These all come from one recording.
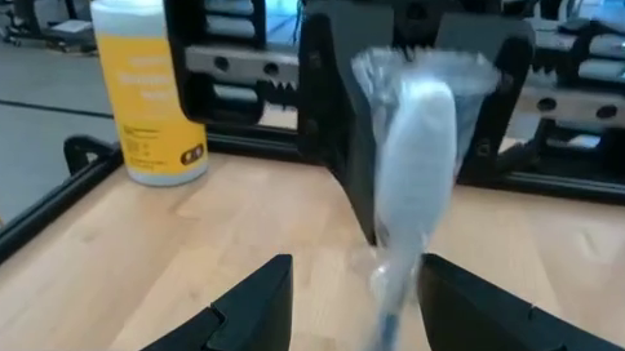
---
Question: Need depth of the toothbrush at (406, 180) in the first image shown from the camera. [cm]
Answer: 9.0 centimeters

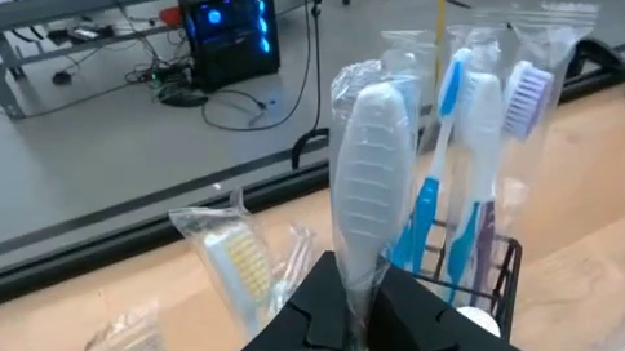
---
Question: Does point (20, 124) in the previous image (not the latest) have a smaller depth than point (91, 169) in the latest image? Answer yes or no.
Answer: no

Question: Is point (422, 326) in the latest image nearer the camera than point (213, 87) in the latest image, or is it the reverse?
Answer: point (422, 326) in the latest image

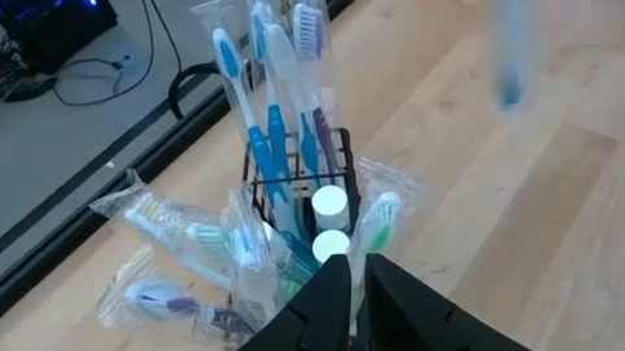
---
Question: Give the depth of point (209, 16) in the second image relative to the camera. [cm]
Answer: 220.1 centimeters

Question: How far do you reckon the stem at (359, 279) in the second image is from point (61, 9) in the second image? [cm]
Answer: 256.6 centimeters

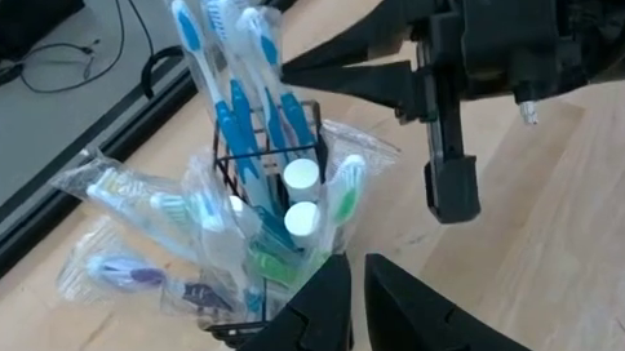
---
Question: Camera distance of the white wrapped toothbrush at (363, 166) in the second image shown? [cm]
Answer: 8.1 centimeters

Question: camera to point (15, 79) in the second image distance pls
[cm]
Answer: 267.5 centimeters

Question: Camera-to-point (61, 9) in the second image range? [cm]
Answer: 213.8 centimeters

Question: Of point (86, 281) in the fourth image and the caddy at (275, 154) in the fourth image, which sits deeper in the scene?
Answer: the caddy at (275, 154) in the fourth image

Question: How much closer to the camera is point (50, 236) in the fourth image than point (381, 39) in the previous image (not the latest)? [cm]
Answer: 11.8 centimeters

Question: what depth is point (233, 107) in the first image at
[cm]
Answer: 18.5 centimeters

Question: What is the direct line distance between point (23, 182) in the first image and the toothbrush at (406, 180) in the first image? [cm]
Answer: 248.1 centimeters

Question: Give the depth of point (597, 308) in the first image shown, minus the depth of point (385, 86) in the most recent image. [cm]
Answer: 15.8 centimeters

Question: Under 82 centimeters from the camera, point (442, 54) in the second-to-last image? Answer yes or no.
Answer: yes

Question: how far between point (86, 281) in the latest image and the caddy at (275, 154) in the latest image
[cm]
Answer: 15.3 centimeters

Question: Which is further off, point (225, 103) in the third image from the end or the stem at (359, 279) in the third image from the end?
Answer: point (225, 103) in the third image from the end

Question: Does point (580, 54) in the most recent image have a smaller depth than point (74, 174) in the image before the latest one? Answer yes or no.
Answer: yes

